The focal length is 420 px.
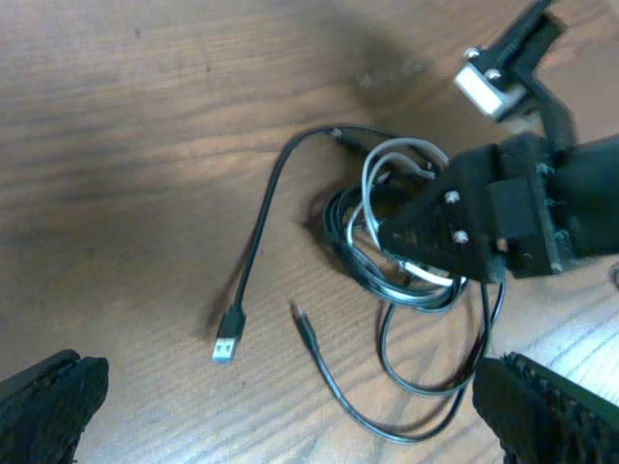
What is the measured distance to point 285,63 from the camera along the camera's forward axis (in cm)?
35.2

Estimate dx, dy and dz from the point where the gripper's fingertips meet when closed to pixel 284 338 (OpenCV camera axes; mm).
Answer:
(-12, 35, 176)

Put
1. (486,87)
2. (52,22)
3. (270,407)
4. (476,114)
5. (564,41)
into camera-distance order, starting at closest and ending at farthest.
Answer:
(486,87)
(270,407)
(52,22)
(476,114)
(564,41)

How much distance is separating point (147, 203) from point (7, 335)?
0.345ft

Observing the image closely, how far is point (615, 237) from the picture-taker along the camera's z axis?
0.18 metres

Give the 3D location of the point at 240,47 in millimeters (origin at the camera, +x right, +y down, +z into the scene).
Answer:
(-56, -151, 338)

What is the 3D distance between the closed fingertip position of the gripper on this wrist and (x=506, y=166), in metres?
0.15

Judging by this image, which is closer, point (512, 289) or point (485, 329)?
point (485, 329)

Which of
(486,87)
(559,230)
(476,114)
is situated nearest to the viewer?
(559,230)

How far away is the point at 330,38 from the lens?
385 mm

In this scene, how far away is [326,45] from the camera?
379 mm

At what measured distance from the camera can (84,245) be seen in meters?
0.24

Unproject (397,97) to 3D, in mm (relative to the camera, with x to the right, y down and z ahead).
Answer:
(82, -126, 394)

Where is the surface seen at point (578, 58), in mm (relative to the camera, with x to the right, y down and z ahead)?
(356, -230, 564)

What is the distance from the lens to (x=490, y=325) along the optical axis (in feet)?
1.12

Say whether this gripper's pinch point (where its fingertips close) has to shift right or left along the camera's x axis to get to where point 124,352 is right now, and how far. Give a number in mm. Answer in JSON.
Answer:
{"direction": "left", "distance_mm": 100}

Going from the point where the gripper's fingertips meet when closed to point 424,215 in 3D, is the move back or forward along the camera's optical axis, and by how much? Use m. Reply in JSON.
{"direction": "forward", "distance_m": 0.137}

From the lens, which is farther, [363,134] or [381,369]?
[363,134]

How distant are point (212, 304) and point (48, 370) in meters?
0.18

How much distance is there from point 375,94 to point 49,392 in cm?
36.3

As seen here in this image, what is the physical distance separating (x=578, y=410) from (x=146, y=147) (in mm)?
272

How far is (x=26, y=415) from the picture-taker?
66 mm

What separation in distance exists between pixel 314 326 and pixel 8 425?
0.748ft

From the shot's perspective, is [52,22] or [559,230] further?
[52,22]

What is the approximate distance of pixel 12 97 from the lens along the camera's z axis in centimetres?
25.1

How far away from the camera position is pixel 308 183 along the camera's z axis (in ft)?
1.05
